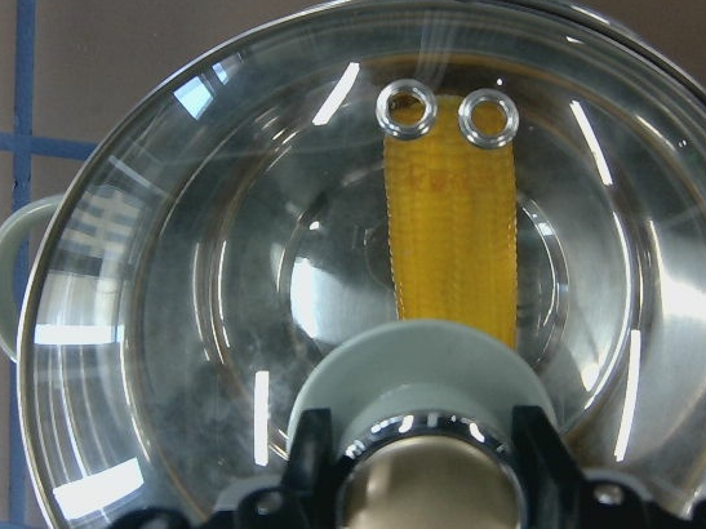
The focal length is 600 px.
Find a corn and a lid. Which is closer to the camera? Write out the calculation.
Corn: at (448, 187), depth ≈ 21.7 cm
Lid: at (213, 257), depth ≈ 25.8 cm
Comparison: 21.7 < 25.8
Closer: corn
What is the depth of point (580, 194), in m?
0.25
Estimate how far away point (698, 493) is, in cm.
21.0
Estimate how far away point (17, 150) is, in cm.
32.1
